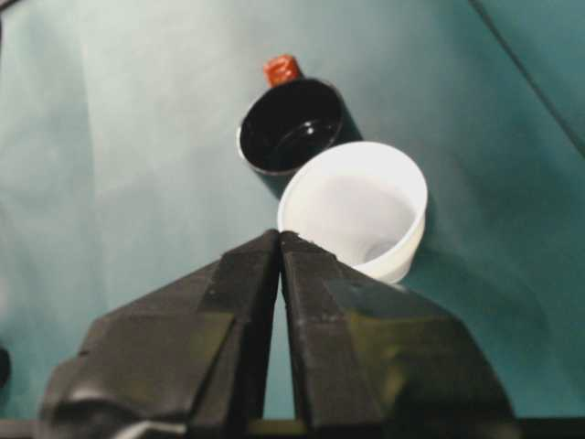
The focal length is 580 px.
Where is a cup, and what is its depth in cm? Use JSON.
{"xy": [302, 118], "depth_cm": 39.3}
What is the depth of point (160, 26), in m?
0.56
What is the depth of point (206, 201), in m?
0.43
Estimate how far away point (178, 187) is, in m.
0.45
